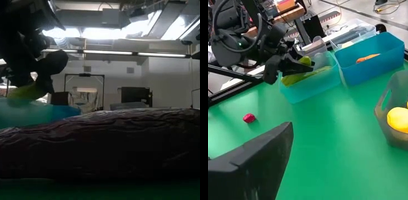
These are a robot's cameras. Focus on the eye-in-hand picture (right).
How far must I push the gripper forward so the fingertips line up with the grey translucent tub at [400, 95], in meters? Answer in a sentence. Moving straight along its axis, the tool tip reaches the level of the grey translucent tub at [400, 95] after 0.284 m.
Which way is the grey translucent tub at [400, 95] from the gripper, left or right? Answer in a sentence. The side of the gripper that the grey translucent tub at [400, 95] is on is the right.
